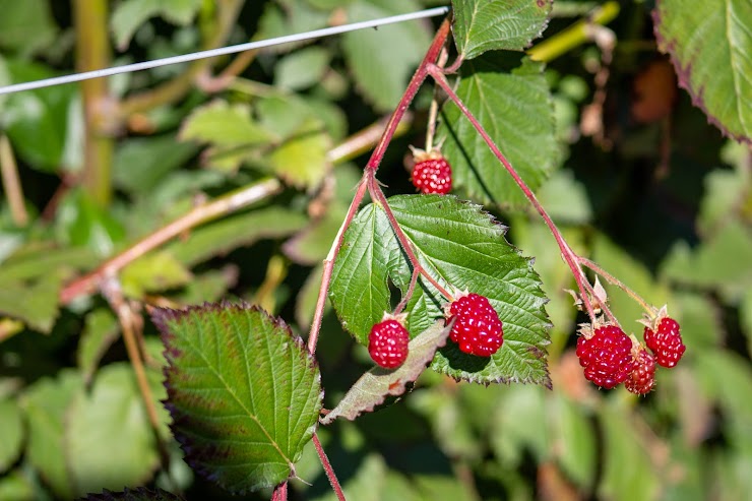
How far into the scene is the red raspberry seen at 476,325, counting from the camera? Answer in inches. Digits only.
13.7

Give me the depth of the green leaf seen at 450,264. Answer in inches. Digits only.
14.8

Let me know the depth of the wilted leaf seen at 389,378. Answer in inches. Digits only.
13.9

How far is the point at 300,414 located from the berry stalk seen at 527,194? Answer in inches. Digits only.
3.7

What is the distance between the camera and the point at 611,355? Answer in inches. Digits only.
14.0

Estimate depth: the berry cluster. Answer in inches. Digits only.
14.3

